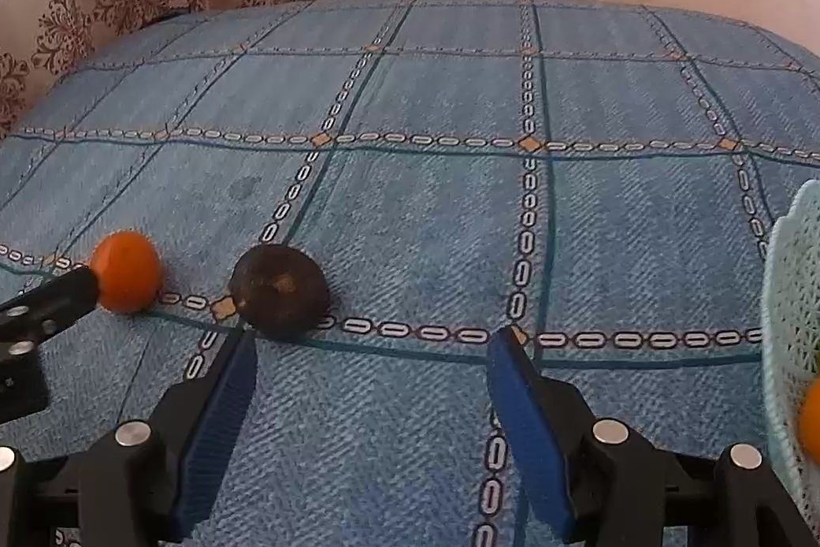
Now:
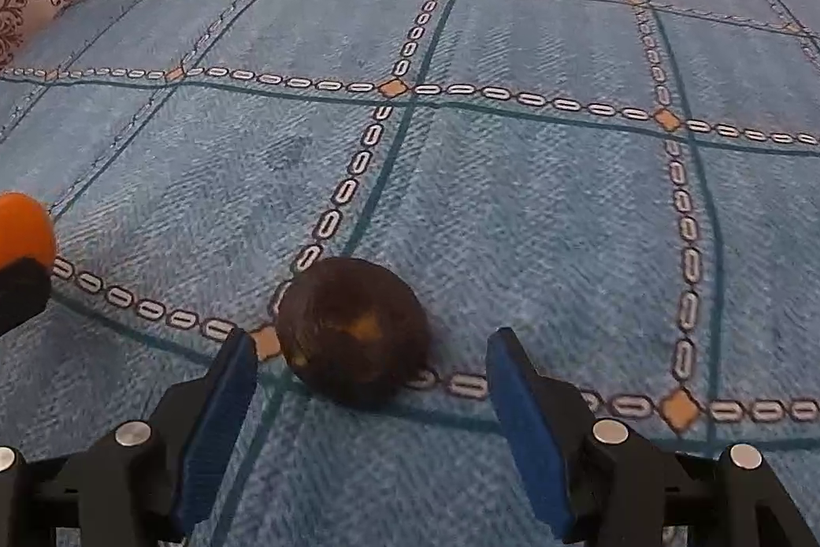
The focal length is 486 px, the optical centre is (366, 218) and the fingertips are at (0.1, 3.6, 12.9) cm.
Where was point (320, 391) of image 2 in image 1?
[260, 333]
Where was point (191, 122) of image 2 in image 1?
[175, 169]
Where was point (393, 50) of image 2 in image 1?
[323, 111]
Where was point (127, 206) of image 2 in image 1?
[129, 228]
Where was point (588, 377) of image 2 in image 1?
[440, 317]
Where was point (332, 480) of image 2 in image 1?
[265, 387]
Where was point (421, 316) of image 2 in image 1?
[326, 285]
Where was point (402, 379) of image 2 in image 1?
[312, 323]
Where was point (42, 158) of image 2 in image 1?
[59, 198]
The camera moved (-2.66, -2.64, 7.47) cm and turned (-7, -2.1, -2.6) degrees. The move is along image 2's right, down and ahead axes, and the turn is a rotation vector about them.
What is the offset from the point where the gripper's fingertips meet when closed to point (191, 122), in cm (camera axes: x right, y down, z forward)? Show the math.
Match in image 1: (175, 169)
Lens distortion: too large to triangulate
Estimated depth ≈ 21.9 cm
Right of the camera ≈ -8.4 cm
Down from the camera ≈ -4.6 cm
From the fingertips = (right, down, depth) - fingertips = (-8.4, -4.6, 21.9) - (0.1, 3.6, 12.9) = (-8.5, -8.2, 9.0) cm
Is that point where the fingertips would close? no
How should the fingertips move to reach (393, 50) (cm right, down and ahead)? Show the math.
Match in image 1: (323, 111)
Lens distortion: small
Without the rotation = (323, 111) rotated by (7, 2.1, 2.6) degrees = (346, 46)
Disparity in x = 346 - 393 = -47 px
Pixels from centre = 346 - 366 = -20 px
Depth = (focal length × move right - pixels from centre × move ahead) / disparity = (486 × (-2.66) - (-20) × 7.47) / (-47) = (-1292.76 - (-149.4)) / (-47) = -1143.36 / (-47) = 24.3 cm
Right of the camera ≈ 1.4 cm
Down from the camera ≈ -8.7 cm
From the fingertips = (right, down, depth) - fingertips = (1.4, -8.7, 24.3) - (0.1, 3.6, 12.9) = (1.3, -12.3, 11.4) cm
Is that point where the fingertips would close? no
